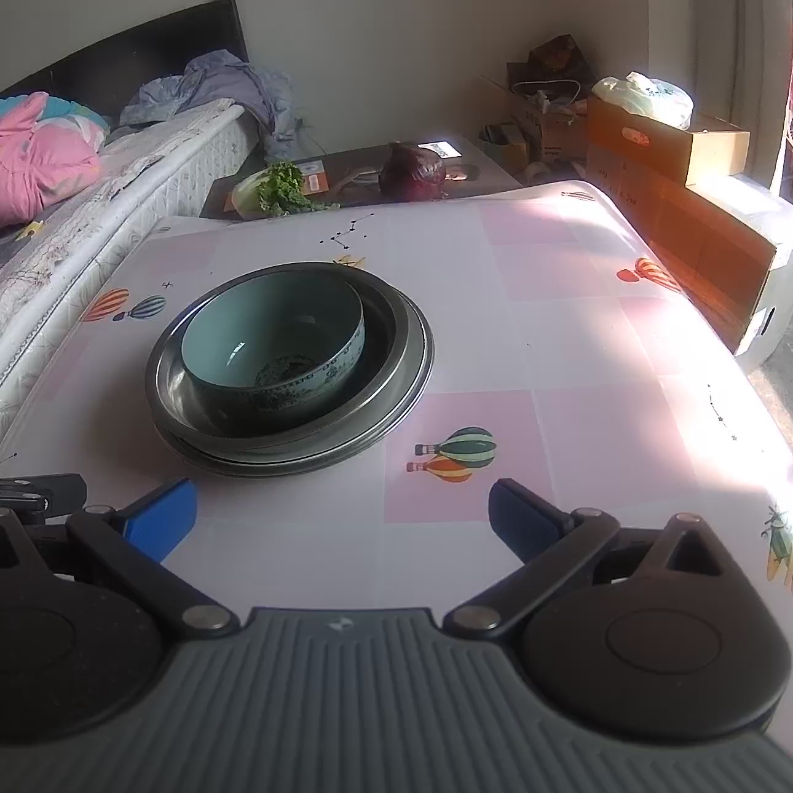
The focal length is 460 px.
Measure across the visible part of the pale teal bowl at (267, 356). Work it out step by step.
Physical size ≈ 10.7 cm
Edge pixels: (196, 389), (362, 308)
Apparent size = √((362 − 196)² + (389 − 308)²) = 185 px
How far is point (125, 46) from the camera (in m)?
1.378
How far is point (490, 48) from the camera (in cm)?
138.9
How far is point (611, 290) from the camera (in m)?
0.356
